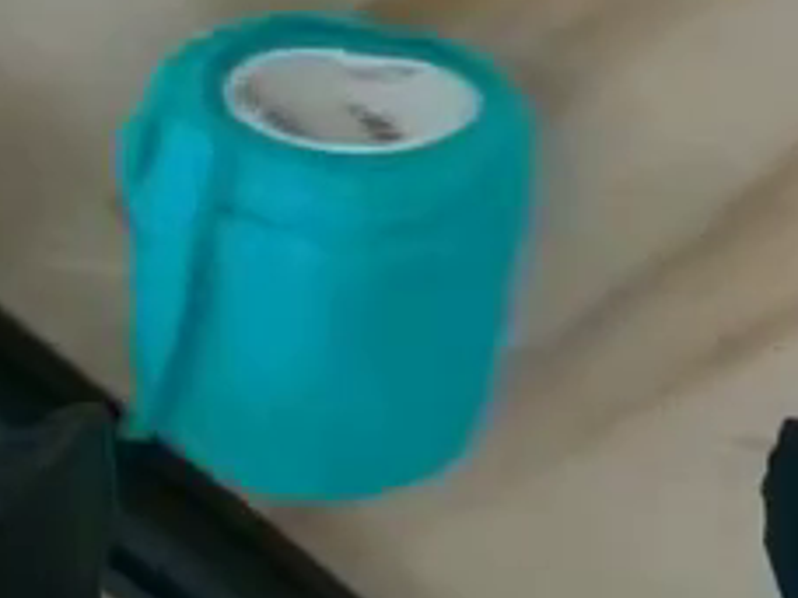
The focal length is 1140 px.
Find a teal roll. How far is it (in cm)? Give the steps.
Position in the image: (330, 138)
Opposite edges: (325, 15), (325, 498)
Size in the image = 498 - 15 = 483 px
Physical size ≈ 6.6 cm
Depth = focal length × physical size / size in the image = 1140 × 6.6 / 483 = 15.6 cm
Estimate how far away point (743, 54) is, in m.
0.162
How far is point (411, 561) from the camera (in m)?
0.231
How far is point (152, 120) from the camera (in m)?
0.141
